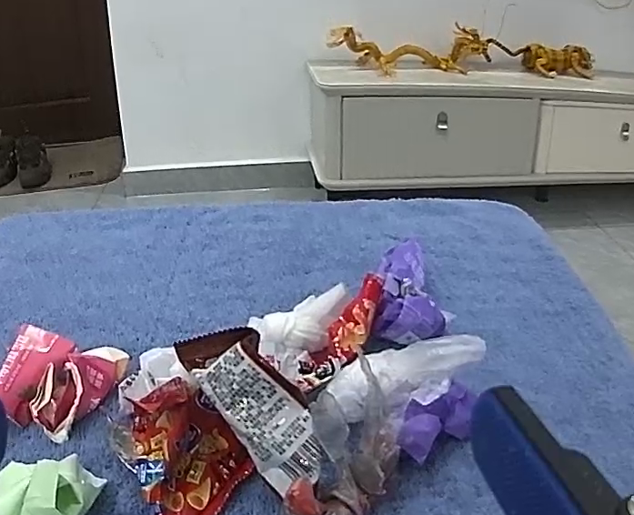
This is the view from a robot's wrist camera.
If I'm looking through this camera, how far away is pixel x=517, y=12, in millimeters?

Roughly 1595 mm

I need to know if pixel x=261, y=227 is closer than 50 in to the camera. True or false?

True

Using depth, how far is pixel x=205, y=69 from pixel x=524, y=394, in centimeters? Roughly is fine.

Roughly 150 cm

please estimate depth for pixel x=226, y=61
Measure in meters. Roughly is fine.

Roughly 1.60 m

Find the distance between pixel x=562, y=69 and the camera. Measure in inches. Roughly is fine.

Roughly 61 in

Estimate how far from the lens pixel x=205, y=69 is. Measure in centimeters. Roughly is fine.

Roughly 161 cm

